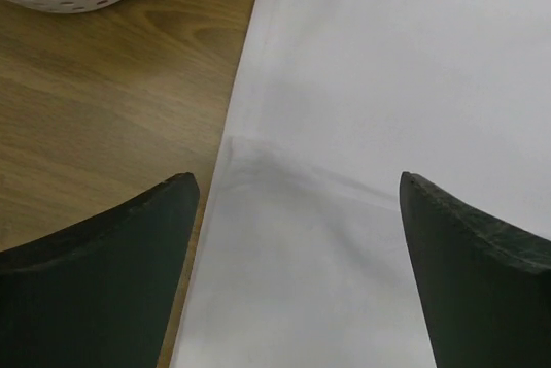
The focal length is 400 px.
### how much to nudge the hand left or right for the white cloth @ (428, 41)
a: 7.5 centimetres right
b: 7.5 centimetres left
a

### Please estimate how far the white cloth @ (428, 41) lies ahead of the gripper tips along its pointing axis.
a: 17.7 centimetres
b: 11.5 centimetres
b

